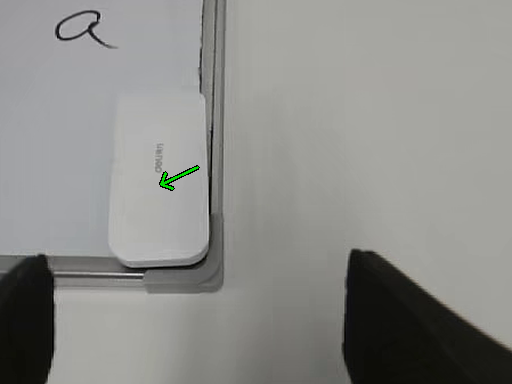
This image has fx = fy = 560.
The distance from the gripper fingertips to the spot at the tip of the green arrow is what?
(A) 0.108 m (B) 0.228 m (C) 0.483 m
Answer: (B)
